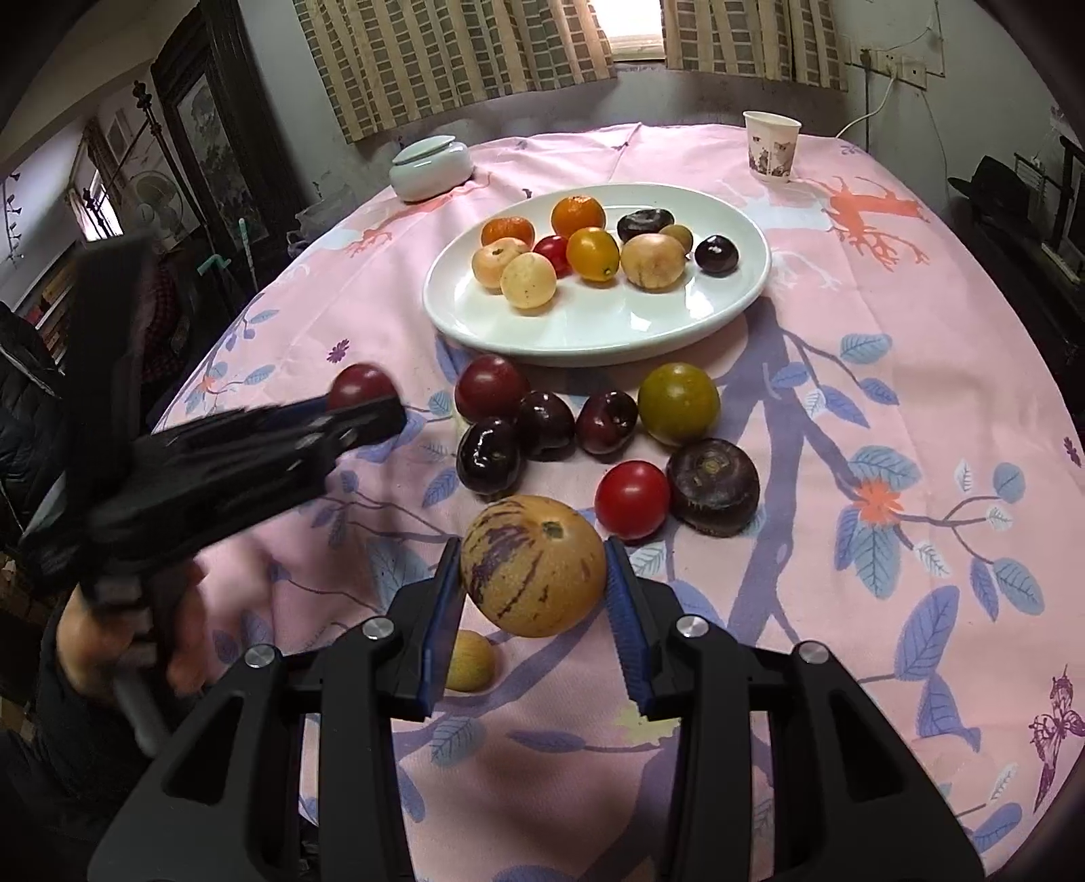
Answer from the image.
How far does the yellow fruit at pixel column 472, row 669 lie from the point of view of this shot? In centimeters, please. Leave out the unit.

13.7

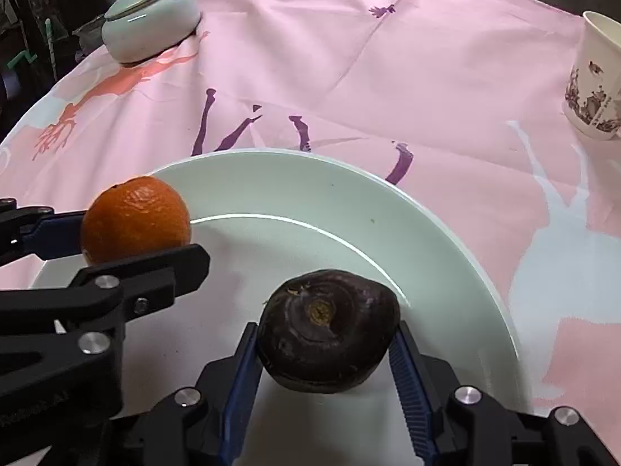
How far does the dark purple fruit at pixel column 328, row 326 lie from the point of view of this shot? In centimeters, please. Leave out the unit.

10.7

